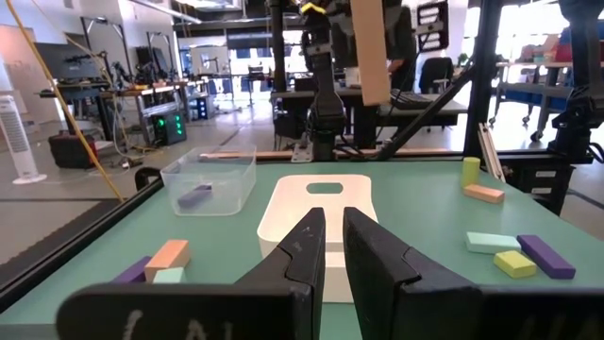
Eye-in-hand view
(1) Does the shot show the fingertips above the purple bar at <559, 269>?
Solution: Yes.
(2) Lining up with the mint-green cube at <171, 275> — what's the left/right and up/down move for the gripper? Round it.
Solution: Left: 6 inches, down: 7 inches.
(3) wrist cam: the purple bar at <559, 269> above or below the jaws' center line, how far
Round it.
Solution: Down: 7 inches.
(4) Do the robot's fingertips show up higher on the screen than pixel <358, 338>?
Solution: Yes.
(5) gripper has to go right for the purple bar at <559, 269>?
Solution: Yes.
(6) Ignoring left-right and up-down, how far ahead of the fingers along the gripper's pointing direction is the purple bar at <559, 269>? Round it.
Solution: 8 inches.
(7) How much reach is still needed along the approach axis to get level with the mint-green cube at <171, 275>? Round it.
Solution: 7 inches.
